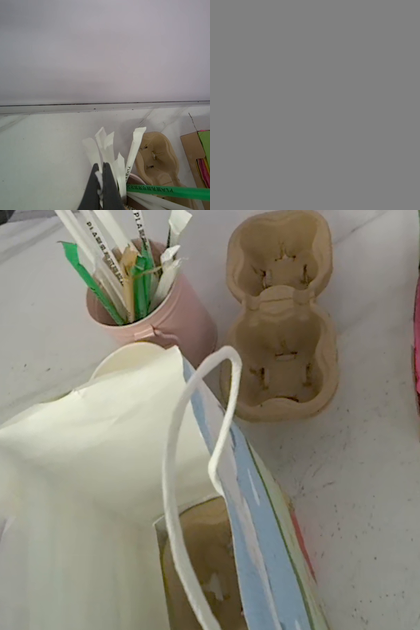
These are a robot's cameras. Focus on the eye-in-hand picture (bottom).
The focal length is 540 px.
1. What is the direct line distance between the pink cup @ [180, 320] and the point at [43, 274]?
29 centimetres
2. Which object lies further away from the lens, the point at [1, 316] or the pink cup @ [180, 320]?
The point at [1, 316]
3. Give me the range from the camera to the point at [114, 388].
27 centimetres
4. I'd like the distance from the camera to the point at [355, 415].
49 centimetres
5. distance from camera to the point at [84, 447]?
31 centimetres
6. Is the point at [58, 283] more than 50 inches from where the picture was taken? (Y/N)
N
